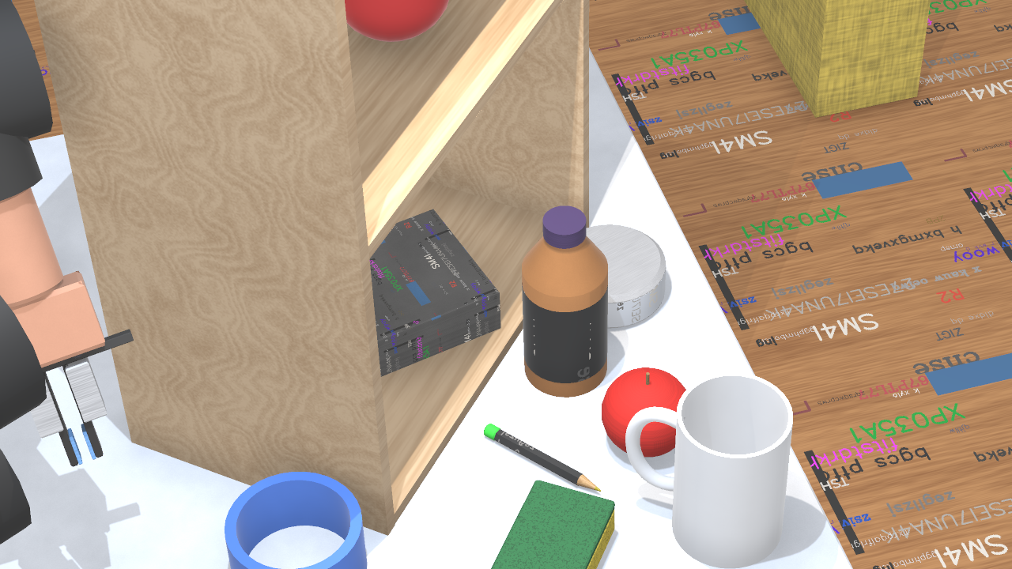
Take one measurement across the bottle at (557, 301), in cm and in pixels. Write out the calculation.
Real size ~ 6.0 cm
Edge pixels: (522, 301), (607, 301)
Size in the image = 607 - 522 = 85 px
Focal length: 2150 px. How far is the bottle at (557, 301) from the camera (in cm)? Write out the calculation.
Depth = focal length * real size / size in the image = 2150 * 6.0 / 85 = 151.8 cm
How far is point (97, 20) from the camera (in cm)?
125.8
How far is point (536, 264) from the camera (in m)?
1.501
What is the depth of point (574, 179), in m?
1.650
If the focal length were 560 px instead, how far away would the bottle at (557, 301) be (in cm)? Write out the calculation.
Depth = focal length * real size / size in the image = 560 * 6.0 / 85 = 39.5 cm
